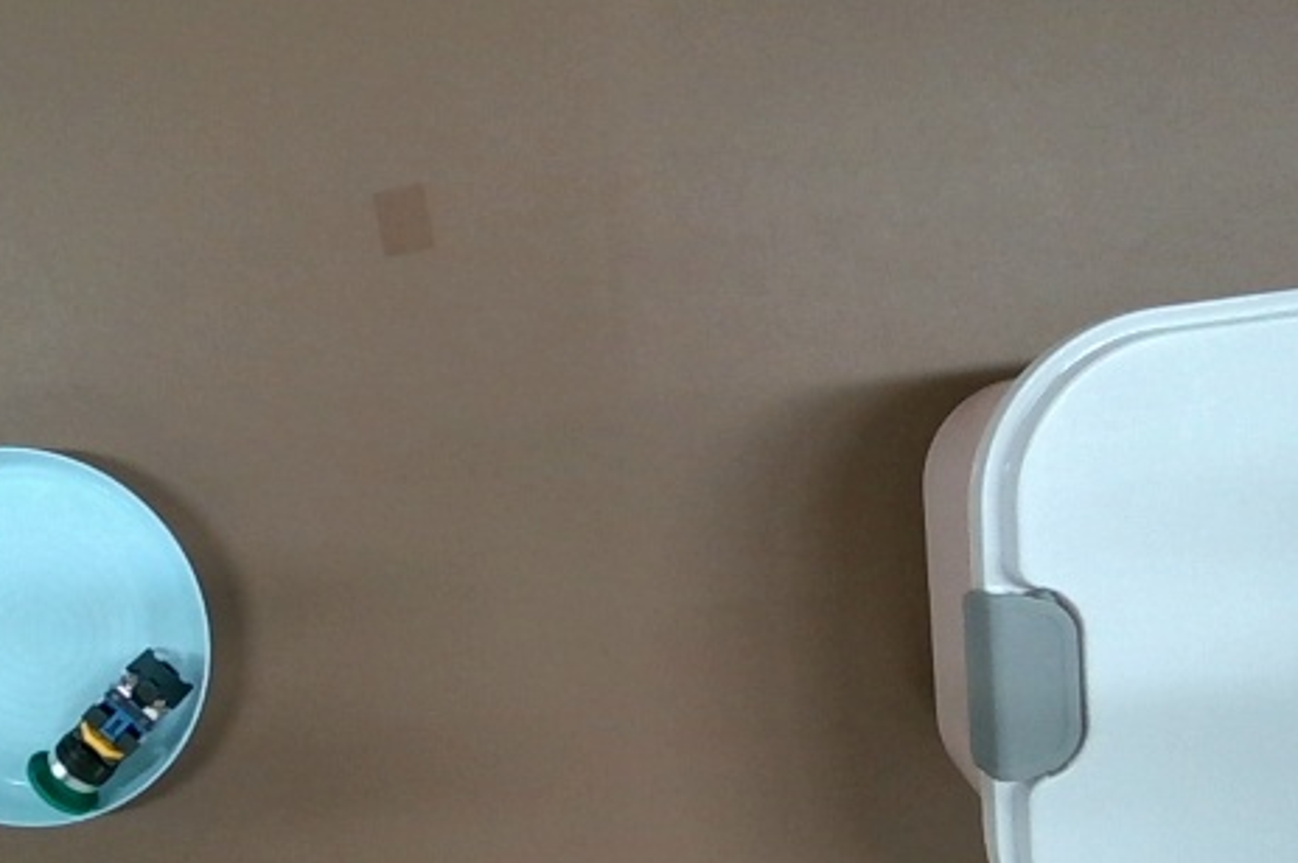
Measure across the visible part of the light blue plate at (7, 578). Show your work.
True span ≈ 18.5 cm
Edge pixels: (19, 449), (19, 825)
Apparent span = 825 − 449 = 376 px
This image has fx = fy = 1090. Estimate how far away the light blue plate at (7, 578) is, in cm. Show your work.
Depth = focal length × true span ÷ apparent span = 1090 × 18.5 ÷ 376 = 53.6 cm
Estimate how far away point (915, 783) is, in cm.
52.9
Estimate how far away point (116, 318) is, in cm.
51.2
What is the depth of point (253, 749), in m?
0.541
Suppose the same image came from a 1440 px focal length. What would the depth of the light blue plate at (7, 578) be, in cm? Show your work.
Depth = focal length × true span ÷ apparent span = 1440 × 18.5 ÷ 376 = 70.9 cm
